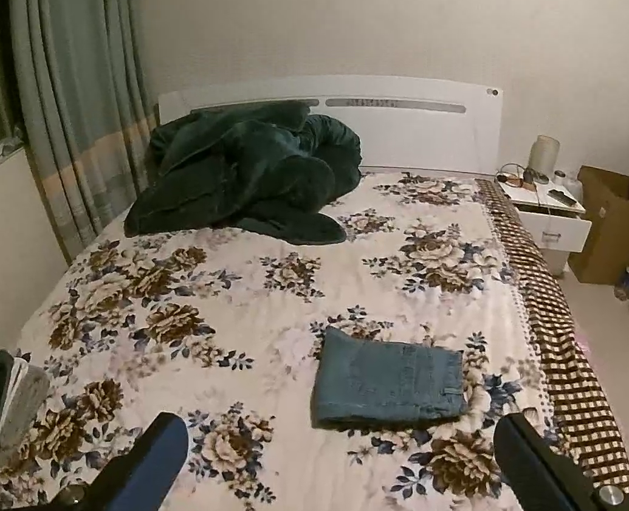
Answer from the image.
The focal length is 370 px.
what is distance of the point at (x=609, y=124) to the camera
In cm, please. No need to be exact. 156 centimeters.
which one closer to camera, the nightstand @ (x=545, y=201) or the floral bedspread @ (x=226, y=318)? The floral bedspread.
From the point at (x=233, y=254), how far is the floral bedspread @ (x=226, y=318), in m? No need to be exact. 0.31 meters.
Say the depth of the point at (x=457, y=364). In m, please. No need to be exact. 0.77 meters.
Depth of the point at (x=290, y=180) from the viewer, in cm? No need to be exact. 131 centimeters.
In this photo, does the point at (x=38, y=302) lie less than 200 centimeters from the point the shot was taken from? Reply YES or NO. YES.
